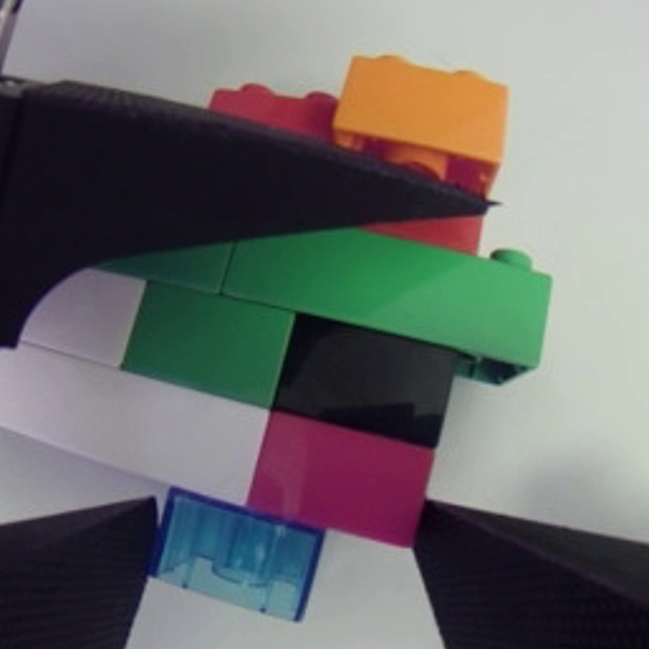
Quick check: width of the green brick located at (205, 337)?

approximately 0.8 inches

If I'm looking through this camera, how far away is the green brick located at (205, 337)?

approximately 4.7 inches

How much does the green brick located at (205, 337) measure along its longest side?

approximately 1.3 inches

